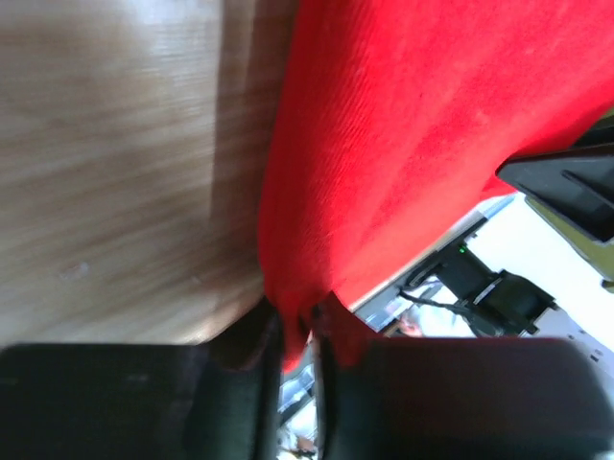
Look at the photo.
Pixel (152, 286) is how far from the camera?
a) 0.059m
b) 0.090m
b
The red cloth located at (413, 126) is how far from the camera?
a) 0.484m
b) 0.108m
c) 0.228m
b
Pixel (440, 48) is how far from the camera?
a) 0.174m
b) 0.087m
b
